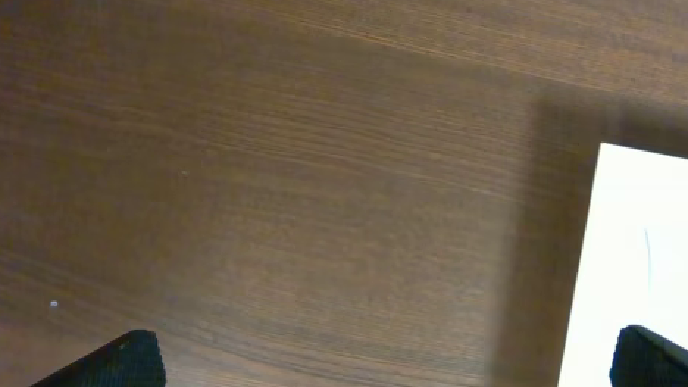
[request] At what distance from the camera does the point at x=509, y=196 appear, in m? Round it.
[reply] Along the camera's viewing axis, the point at x=509, y=196 is 0.37 m out.
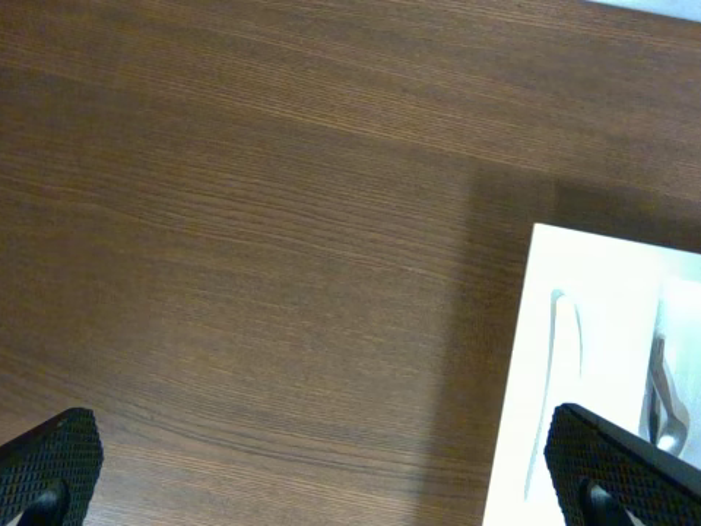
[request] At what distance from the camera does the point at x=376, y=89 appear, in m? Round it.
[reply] Along the camera's viewing axis, the point at x=376, y=89 is 0.39 m out.
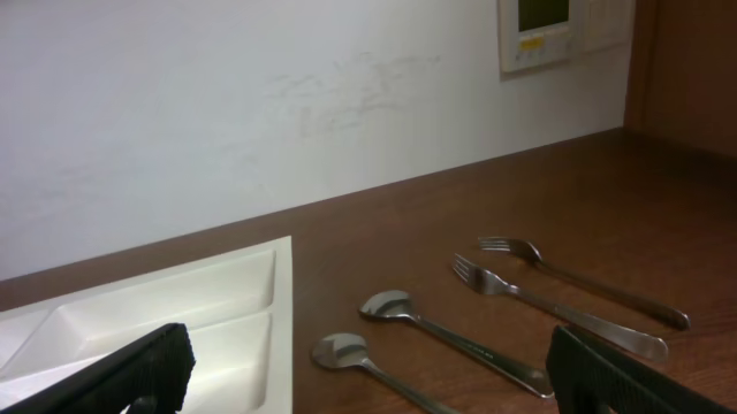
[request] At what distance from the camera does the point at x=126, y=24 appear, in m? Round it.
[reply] Along the camera's viewing axis, the point at x=126, y=24 is 0.49 m out.
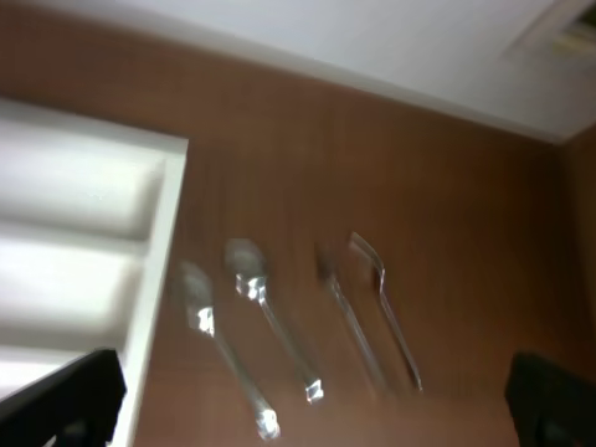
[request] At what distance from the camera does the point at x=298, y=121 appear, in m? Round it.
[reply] Along the camera's viewing axis, the point at x=298, y=121 is 0.55 m out.
